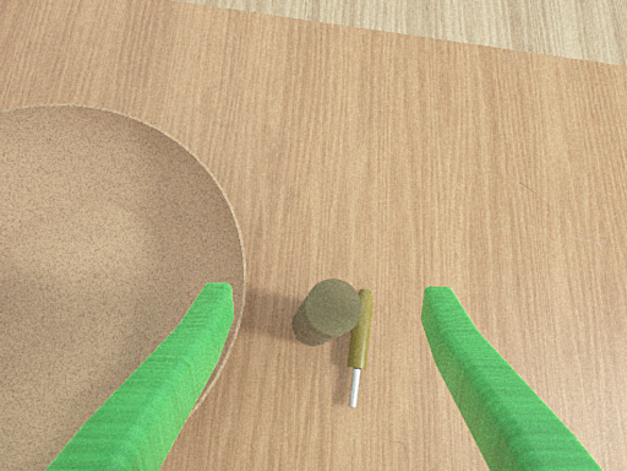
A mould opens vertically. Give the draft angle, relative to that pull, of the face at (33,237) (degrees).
90 degrees
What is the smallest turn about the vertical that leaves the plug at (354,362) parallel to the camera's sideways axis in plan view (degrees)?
81 degrees
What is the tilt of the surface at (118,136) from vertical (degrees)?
32 degrees
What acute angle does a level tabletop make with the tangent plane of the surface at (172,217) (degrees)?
37 degrees
